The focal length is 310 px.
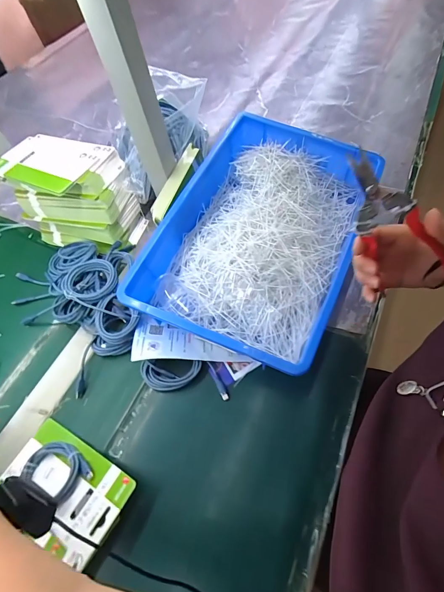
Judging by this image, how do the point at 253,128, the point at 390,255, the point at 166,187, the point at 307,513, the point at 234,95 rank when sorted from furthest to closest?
the point at 234,95
the point at 253,128
the point at 166,187
the point at 307,513
the point at 390,255

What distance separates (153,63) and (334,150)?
0.79 metres

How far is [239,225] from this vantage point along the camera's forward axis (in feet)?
1.67

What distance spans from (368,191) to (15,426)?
0.56 meters

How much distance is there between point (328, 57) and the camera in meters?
0.92

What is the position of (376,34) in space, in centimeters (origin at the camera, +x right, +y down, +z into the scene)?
(49.5, -82.9, 93.7)

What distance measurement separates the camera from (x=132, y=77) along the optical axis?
41.7cm

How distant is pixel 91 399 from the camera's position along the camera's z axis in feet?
1.56

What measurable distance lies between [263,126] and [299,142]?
0.248ft

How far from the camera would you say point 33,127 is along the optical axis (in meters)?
0.91

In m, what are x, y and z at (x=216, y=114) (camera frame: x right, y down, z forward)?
(-0.009, -0.467, 0.798)

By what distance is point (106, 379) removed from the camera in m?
0.49

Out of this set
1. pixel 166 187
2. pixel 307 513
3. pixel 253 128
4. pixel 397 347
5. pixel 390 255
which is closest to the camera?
pixel 390 255

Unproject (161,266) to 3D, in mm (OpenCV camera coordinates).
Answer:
(-96, -49, 517)

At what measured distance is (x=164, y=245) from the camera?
0.53m

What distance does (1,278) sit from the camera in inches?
24.79

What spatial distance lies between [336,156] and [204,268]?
1.057 ft

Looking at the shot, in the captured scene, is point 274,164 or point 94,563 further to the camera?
point 274,164

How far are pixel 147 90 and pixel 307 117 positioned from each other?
1.563 ft

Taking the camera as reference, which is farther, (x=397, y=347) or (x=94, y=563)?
(x=397, y=347)

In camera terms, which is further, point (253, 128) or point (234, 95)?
point (234, 95)

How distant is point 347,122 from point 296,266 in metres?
0.49

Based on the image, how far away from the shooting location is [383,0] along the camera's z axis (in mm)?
1100
